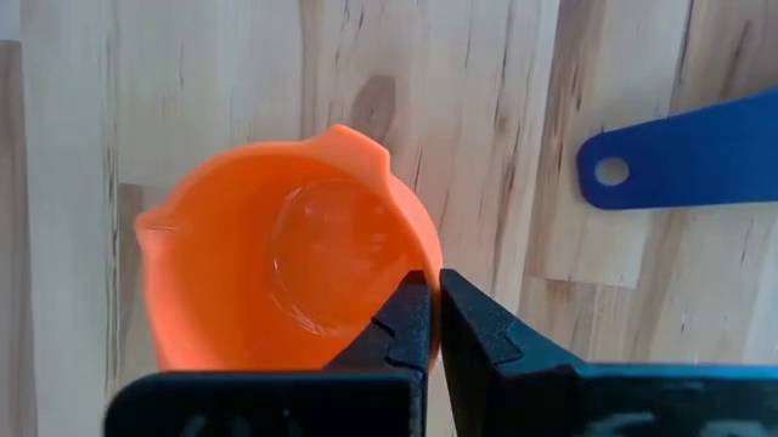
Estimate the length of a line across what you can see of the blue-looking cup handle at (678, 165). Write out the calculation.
True size: about 3.1 cm
Endpoints: (676, 116), (681, 206)
Size in the image = sqrt((681 - 676)^2 + (206 - 116)^2) = 90 px
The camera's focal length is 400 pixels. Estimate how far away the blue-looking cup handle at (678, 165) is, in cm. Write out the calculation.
Depth = focal length * true size / size in the image = 400 * 3.1 / 90 = 13.8 cm
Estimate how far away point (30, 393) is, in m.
0.191
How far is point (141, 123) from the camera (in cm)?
16.7
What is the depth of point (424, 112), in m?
0.154
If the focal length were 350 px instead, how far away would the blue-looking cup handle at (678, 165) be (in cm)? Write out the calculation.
Depth = focal length * true size / size in the image = 350 * 3.1 / 90 = 12.1 cm
